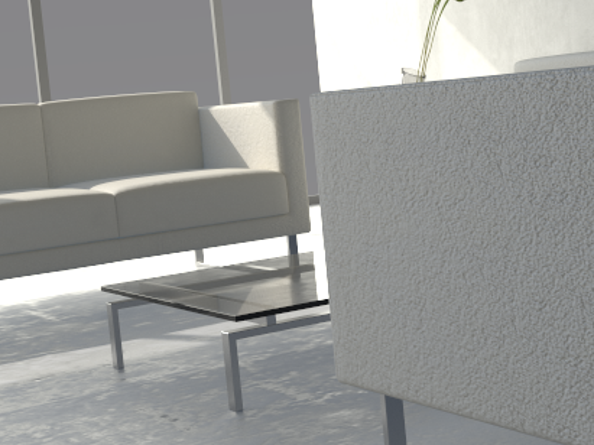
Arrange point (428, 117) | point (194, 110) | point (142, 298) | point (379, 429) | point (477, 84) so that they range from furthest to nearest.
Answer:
point (194, 110)
point (142, 298)
point (379, 429)
point (428, 117)
point (477, 84)

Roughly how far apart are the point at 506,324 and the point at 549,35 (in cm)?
309

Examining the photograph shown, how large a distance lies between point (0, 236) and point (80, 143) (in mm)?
797

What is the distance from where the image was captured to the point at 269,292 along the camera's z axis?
2.71m

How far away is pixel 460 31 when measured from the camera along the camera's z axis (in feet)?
16.2

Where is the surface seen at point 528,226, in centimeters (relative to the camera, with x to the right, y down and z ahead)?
(27, 0, 148)

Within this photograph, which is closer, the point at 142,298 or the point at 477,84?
the point at 477,84

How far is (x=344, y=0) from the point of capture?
5657 millimetres

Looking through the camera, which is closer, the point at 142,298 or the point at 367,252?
the point at 367,252

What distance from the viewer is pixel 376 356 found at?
183 cm

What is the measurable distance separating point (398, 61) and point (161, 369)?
2.66m

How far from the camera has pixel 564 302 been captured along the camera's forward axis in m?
1.44

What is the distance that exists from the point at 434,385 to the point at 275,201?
96.7 inches

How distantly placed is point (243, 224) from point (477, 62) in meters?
1.30

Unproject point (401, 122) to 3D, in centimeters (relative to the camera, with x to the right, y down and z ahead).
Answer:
(14, -13, 169)

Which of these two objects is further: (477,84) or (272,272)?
(272,272)

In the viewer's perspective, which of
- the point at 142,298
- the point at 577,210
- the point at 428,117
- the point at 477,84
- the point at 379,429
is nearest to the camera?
the point at 577,210

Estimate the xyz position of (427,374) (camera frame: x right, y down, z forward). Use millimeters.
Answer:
(175, 204, 1718)

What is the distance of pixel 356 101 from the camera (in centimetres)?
179

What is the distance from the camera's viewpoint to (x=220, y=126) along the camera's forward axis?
4.52m

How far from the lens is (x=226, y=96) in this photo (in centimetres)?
684

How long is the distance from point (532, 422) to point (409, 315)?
0.27 meters

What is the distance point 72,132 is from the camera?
14.6 ft
